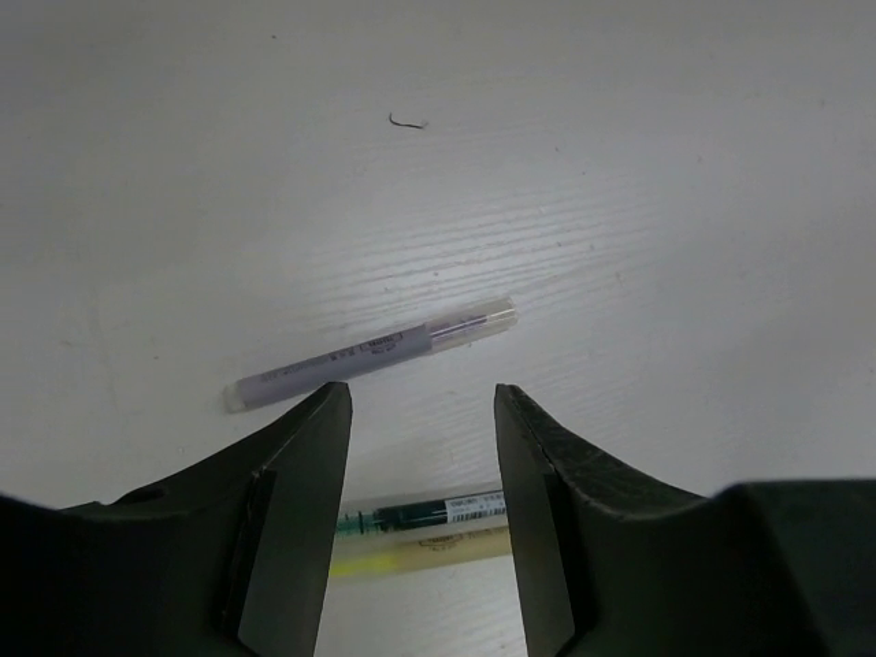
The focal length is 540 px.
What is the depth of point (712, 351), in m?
0.253
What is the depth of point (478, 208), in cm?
23.6
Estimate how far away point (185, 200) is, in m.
0.211
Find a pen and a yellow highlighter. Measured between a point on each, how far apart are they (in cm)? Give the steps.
Pen: at (475, 322), depth: about 23.0 cm
Yellow highlighter: at (485, 544), depth: about 21.5 cm
Offset in the image plane: about 9.0 cm
Depth offset = 23.0 - 21.5 = 1.5 cm
Straight-line distance = sqrt(offset in the image plane^2 + depth offset^2) = sqrt(9.0^2 + 1.5^2) = 9.1 cm
